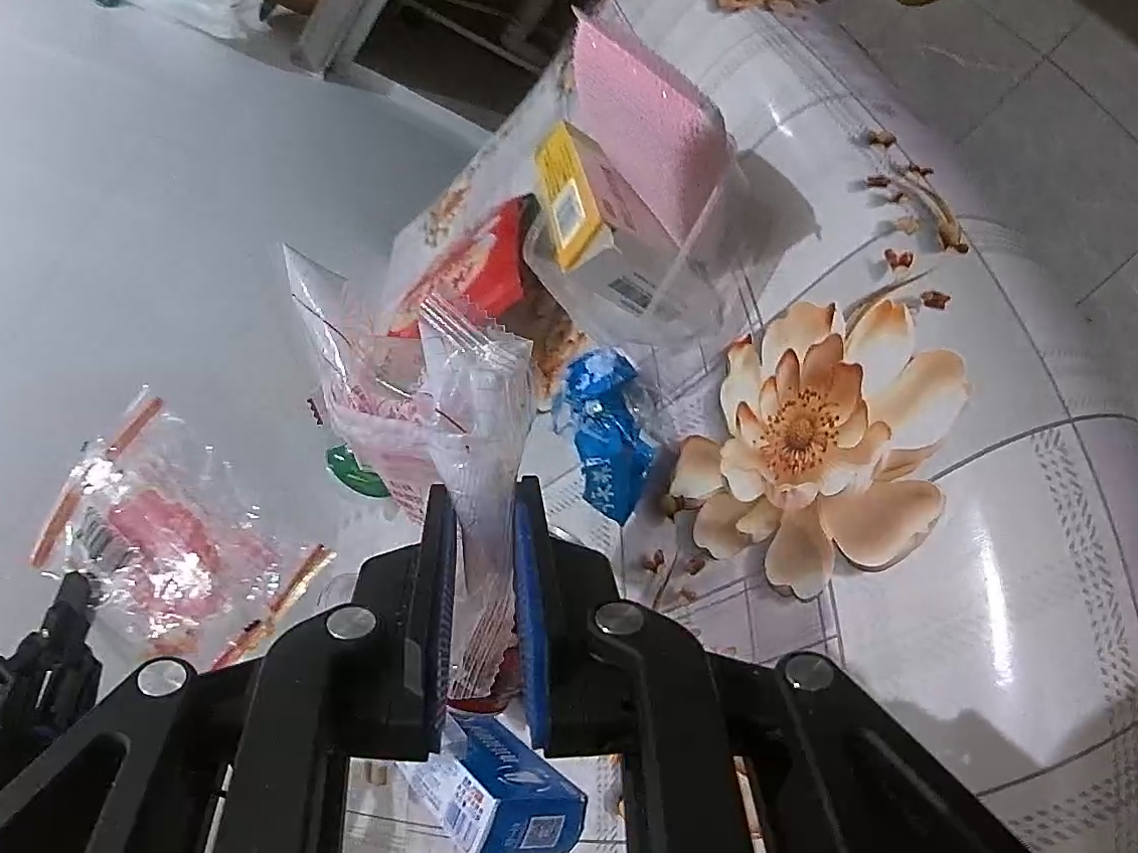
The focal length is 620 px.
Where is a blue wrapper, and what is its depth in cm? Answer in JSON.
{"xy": [606, 433], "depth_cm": 26.7}
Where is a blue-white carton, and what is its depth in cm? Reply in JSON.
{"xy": [505, 790], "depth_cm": 20.2}
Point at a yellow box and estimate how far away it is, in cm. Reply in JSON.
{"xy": [571, 190], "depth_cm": 27.8}
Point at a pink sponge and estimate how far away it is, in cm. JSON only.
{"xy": [646, 130], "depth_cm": 22.9}
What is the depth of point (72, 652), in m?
0.257
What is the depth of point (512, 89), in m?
1.413
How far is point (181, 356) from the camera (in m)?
0.648
